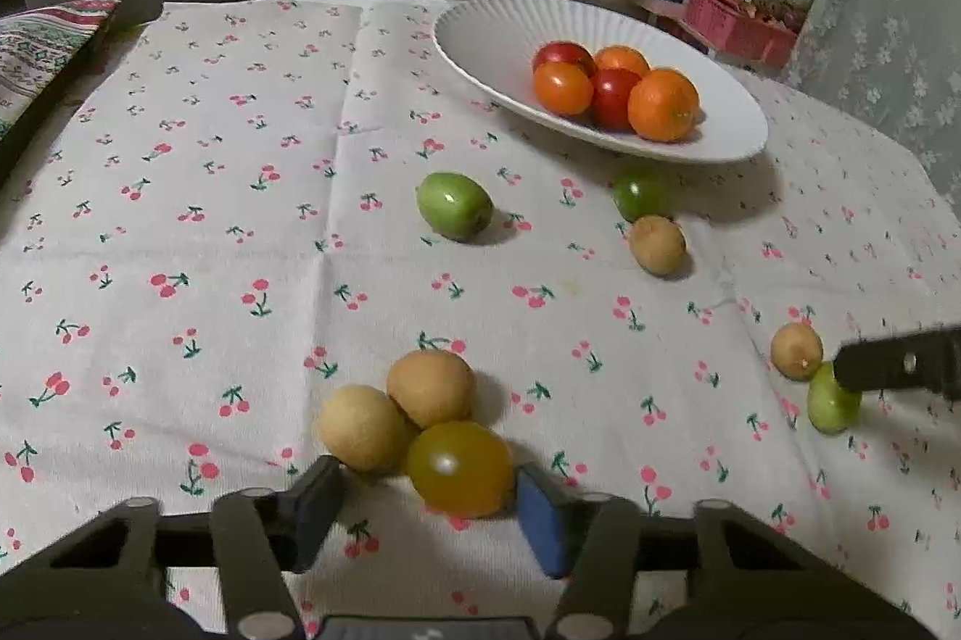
### What camera-frame translation would place the white ribbed shallow plate at (489, 38) exactly where the green fruit at (457, 208) is (left/right, up/down, forward/back)?
a. left 2.8 cm / up 14.1 cm / back 8.8 cm b. left 2.8 cm / down 14.1 cm / back 8.8 cm c. right 2.8 cm / up 14.1 cm / back 8.8 cm d. right 2.8 cm / down 14.1 cm / back 8.8 cm
b. left 2.8 cm / down 14.1 cm / back 8.8 cm

### Moving the white ribbed shallow plate at (489, 38) toward the smooth orange fruit at (662, 103): is that a move to the left or to the right in this view?
a. right b. left
a. right

### Quick one: the green fruit at (457, 208) narrower than 5.1 cm?
a. Yes b. No
a. Yes

### Picture-wise, does getting the smooth orange fruit at (662, 103) to the green fruit at (457, 208) require moving it down or up?
a. down b. up
a. down

